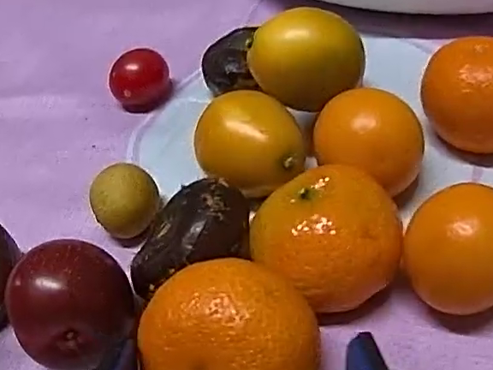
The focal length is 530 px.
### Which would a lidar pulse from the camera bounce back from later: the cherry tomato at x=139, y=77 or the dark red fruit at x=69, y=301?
The cherry tomato.

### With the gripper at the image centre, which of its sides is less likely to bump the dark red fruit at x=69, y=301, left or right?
Right.

